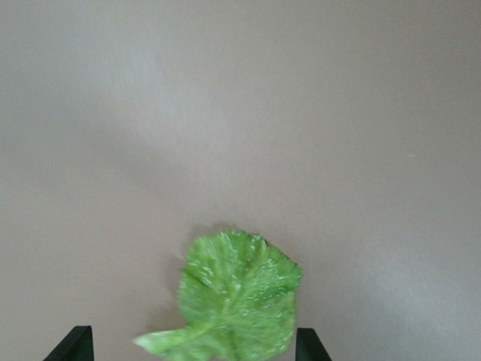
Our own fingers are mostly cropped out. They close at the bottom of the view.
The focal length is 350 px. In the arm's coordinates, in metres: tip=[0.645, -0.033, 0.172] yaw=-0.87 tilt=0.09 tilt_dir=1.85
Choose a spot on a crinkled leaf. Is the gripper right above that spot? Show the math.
Crinkled leaf: at (240, 281)
Where the gripper would land: (219, 273)
Gap right in the image ≈ 0.021 m
Gap up in the image ≈ -0.008 m
Image right, in the arm's axes = (cos(yaw), sin(yaw)) = (cos(-0.87), sin(-0.87)) = (0.645, -0.764)
Image up, in the arm's axes = (-sin(yaw), cos(yaw)) = (0.764, 0.645)
Move = gap right × image right + gap up × image up = 0.021 × (0.645, -0.764) + (-0.008) × (0.764, 0.645) = (0.007, -0.021) m
Goal = tip + move = (0.645, -0.033) + (0.007, -0.021) = (0.652, -0.054) m
Length of the move = √(0.007² + (-0.021)²) = 0.022 m
Lined up (within 0.02 m)? 0.022 ≥ 0.02, so no
